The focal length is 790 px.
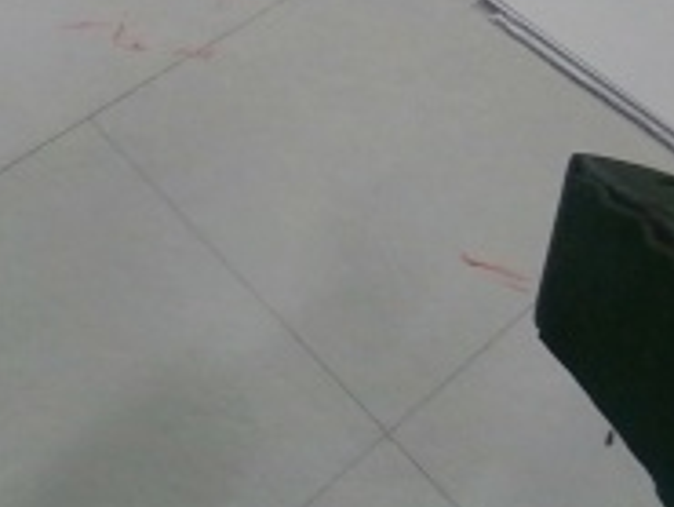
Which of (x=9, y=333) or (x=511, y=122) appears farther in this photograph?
(x=511, y=122)

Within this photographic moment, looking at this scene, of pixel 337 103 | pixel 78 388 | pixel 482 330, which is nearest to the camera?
pixel 78 388

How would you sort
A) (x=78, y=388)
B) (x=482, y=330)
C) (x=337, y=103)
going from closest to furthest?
(x=78, y=388) → (x=482, y=330) → (x=337, y=103)

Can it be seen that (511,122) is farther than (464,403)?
Yes

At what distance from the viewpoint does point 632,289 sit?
0.092 m

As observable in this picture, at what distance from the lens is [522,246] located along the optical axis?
17.1 cm

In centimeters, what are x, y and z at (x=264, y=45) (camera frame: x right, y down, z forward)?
(-1.8, -4.9, 18.8)

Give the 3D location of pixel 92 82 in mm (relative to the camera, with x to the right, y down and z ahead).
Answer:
(-56, -39, 175)

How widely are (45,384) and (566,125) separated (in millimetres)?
126

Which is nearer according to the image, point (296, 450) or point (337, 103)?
point (296, 450)

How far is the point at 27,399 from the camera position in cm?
13.7

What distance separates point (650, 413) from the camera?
0.090 meters

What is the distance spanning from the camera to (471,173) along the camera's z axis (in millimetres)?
179

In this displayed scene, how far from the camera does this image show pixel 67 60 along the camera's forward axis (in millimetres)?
177

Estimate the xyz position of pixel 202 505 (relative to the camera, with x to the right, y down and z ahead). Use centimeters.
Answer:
(-2.3, 4.3, 13.4)

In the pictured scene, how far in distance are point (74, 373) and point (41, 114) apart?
6.3cm

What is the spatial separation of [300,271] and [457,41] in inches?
2.92

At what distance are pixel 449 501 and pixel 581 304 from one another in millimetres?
57

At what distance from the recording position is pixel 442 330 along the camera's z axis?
159 mm

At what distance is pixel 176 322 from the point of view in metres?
0.150

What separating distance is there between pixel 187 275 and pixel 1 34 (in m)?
0.079

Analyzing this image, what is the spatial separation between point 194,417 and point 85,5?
0.107 metres

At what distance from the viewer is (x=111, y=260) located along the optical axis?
6.05 inches
